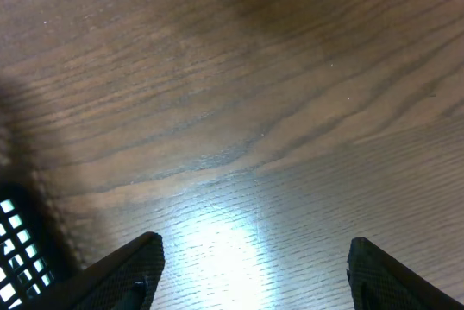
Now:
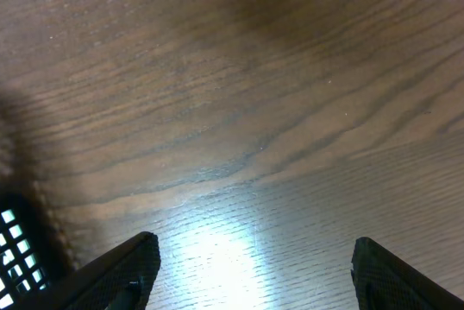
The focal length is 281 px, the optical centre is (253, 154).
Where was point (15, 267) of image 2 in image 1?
[16, 257]
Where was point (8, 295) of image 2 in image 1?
[9, 285]
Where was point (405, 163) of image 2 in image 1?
[409, 148]
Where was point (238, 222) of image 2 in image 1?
[239, 210]
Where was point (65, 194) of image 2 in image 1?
[65, 184]
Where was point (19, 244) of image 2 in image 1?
[19, 234]
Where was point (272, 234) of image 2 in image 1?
[274, 221]
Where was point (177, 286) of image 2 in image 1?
[179, 275]
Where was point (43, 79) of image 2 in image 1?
[38, 66]
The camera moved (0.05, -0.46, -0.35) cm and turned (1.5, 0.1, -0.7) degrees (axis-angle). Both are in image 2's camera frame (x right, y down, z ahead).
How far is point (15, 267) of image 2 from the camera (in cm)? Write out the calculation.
In image 1: (16, 257)
Lens distortion: small
Without the rotation = (16, 257) rotated by (-1.5, -0.1, 0.7) degrees = (12, 263)
Disparity in y = 263 - 267 = -4 px, too small to triangulate
Depth by eye ≈ 19.7 cm
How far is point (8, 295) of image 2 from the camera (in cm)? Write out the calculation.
In image 1: (9, 285)
Lens distortion: small
Without the rotation = (9, 285) rotated by (-1.5, -0.1, 0.7) degrees = (3, 291)
Disparity in x = 3 - 8 = -5 px, too small to triangulate
Depth by eye ≈ 18.4 cm
